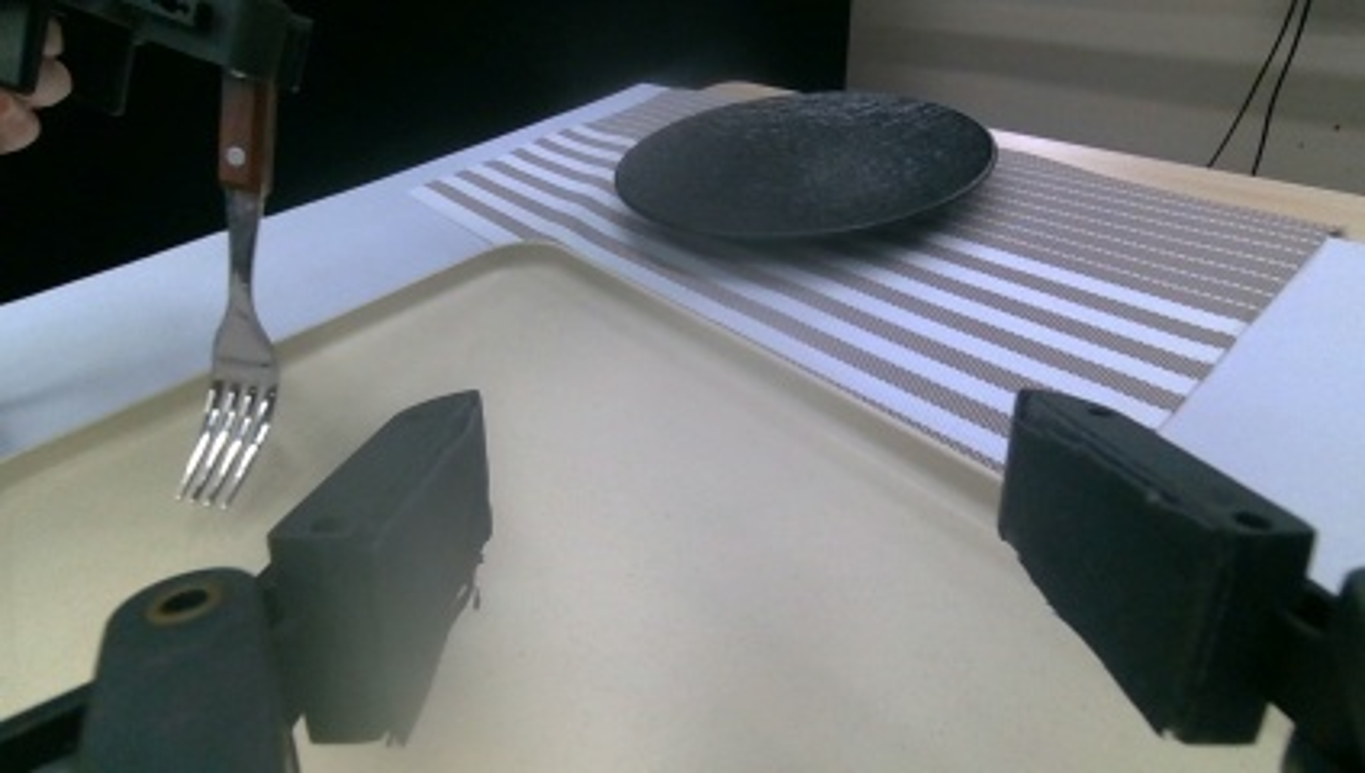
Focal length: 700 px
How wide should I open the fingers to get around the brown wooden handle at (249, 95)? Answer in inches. 0.6 in
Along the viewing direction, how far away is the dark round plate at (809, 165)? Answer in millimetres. 409 mm
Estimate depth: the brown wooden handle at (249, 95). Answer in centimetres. 21.4 cm
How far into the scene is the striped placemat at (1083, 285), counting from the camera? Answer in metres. 0.293 m
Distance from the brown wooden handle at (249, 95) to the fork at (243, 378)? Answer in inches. 3.9 in
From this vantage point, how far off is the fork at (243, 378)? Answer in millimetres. 252 mm
